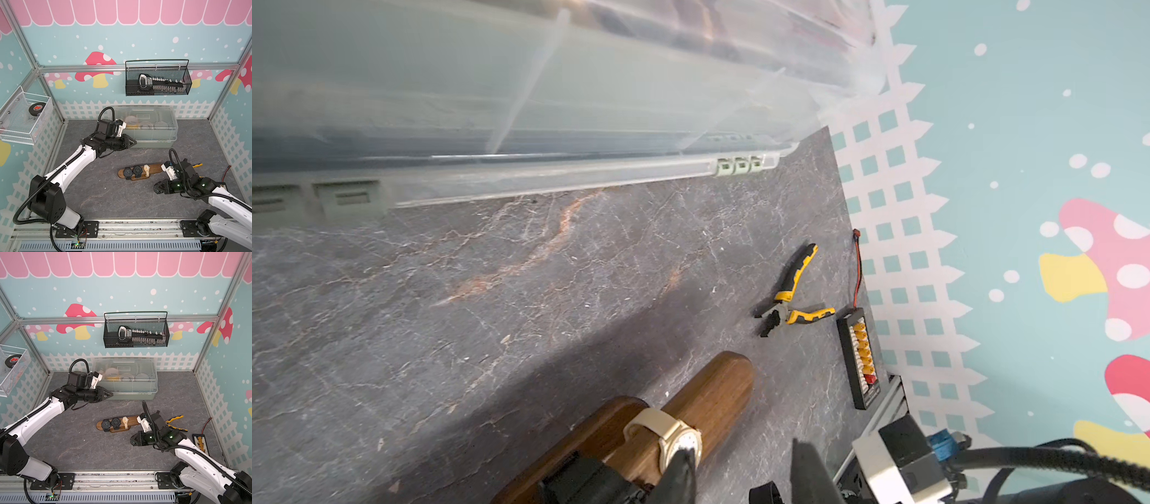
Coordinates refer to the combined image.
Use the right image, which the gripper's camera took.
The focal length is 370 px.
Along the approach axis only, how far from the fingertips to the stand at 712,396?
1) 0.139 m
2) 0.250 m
1

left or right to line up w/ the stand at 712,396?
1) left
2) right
1

